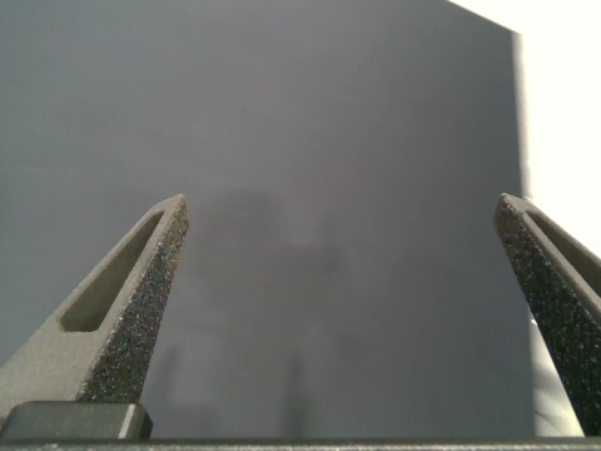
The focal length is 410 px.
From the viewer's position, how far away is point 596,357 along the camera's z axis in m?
0.079

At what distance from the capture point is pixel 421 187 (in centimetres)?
44.8

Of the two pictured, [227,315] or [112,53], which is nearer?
[227,315]

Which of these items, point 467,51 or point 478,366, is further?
point 467,51

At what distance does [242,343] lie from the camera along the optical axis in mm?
335

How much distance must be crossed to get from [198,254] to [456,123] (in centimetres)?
35.3

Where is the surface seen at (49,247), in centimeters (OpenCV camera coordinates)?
(-19.8, 1.7, 32.1)

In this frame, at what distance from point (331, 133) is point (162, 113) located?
0.174 metres

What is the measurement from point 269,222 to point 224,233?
4.4cm

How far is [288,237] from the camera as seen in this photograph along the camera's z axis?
381 millimetres

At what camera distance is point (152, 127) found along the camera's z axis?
1.261 ft

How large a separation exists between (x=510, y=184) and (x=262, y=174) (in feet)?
0.999

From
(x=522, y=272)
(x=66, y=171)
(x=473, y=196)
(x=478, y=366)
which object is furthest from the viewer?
(x=473, y=196)

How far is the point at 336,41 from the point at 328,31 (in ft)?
0.055

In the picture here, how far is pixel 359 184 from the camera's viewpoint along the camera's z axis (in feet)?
1.399

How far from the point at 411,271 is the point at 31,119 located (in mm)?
376

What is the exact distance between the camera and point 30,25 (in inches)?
15.31

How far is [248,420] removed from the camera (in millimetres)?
315

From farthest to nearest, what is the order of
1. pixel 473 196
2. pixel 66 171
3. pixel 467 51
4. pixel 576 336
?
pixel 467 51
pixel 473 196
pixel 66 171
pixel 576 336

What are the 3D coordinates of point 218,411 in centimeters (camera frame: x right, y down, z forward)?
(-6.3, 14.3, 31.1)

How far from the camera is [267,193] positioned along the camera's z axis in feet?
1.287

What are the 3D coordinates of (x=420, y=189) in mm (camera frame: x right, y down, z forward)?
(132, -39, 447)
